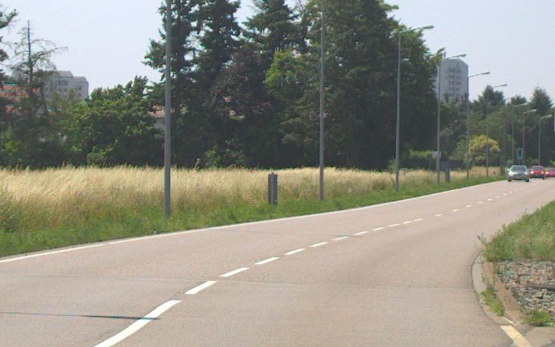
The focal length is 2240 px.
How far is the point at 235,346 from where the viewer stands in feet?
60.4

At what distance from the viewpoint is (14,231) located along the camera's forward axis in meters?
38.7

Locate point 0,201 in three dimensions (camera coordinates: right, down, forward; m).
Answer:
(-4.87, 0.49, 39.42)

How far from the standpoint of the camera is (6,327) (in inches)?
783

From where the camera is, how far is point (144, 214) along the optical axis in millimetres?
46746

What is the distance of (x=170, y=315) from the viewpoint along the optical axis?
21.6 metres

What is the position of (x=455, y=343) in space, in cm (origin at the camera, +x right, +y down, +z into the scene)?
(152, 144, 1912)

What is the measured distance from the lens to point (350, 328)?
2037 centimetres

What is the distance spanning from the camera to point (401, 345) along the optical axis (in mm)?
18743

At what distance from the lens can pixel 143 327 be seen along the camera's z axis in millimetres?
20256

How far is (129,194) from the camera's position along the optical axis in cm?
5206

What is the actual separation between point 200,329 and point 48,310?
2.51 m

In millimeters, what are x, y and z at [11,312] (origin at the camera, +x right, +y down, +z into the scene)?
(-2578, 1331, 21649)
